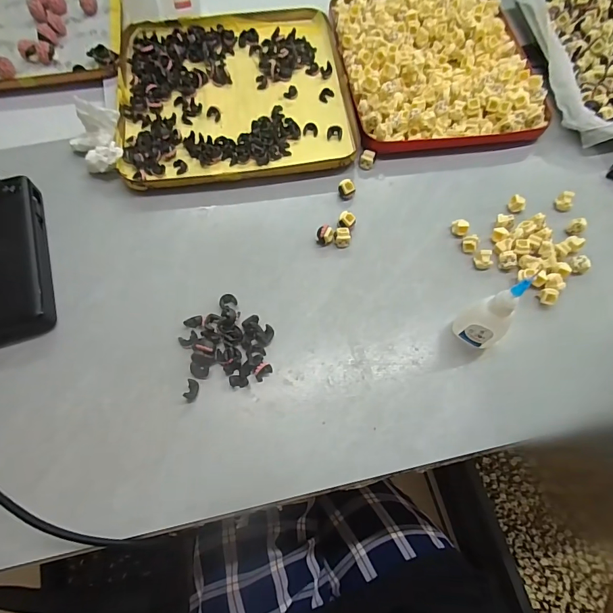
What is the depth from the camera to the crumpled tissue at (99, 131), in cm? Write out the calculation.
Edges: (95, 103), (95, 174)
True span parallel to the image plane ≈ 7.1 cm
Span in pixels = 174 − 103 = 71 px
Focal length ≈ 380 px
Distance = focal length × true span / span in pixels = 380 × 7.1 / 71 = 38.0 cm
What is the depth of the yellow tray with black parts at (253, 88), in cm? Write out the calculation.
Edges: (117, 102), (350, 102)
True span parallel to the image plane ≈ 25.5 cm
Span in pixels = 350 − 117 = 233 px
Distance = focal length × true span / span in pixels = 380 × 25.5 / 233 = 41.6 cm
